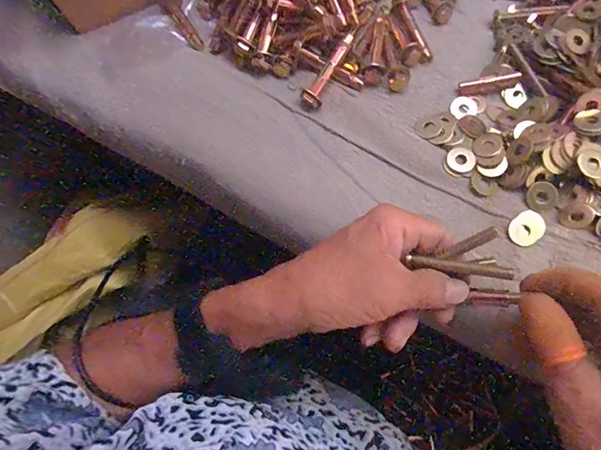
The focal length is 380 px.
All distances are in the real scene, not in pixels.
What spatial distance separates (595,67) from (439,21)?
132mm

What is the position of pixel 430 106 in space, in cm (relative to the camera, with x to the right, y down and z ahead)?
(10.7, -9.7, 30.0)

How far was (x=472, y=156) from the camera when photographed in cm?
27.0

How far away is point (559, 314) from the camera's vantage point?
178mm

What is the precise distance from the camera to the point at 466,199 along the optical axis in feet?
0.871

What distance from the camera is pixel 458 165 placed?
0.272m

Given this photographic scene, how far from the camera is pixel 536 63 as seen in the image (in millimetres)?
277

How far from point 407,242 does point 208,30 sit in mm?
260

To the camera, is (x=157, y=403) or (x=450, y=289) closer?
(x=450, y=289)

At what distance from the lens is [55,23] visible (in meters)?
0.345

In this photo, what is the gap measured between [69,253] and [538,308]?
1.594 ft

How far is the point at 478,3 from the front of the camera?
1.086 feet

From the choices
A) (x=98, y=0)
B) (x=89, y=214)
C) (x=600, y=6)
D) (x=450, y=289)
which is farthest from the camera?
(x=89, y=214)

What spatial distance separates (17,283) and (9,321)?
48mm

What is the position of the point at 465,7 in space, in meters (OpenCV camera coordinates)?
(0.152, -0.199, 0.331)

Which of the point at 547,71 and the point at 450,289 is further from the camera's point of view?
the point at 547,71

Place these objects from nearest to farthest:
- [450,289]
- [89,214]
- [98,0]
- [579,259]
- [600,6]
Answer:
[450,289]
[579,259]
[600,6]
[98,0]
[89,214]

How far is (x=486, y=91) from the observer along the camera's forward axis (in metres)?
0.295

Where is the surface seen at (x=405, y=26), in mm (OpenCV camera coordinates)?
(90, -167, 312)

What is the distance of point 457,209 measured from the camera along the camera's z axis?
26.3cm

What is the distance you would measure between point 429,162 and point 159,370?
0.780 ft

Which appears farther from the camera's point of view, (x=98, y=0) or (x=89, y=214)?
(x=89, y=214)

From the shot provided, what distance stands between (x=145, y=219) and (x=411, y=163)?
1.141 feet
